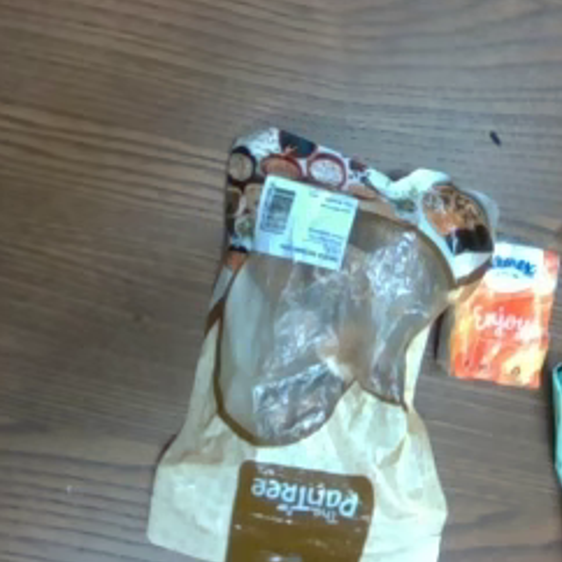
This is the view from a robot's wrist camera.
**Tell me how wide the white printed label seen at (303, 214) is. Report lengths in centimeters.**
4.6 cm.

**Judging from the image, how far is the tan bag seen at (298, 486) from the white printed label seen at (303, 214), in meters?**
0.135 m.

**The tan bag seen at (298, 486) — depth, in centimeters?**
37.5 cm.

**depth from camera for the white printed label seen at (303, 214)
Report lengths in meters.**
0.379 m.

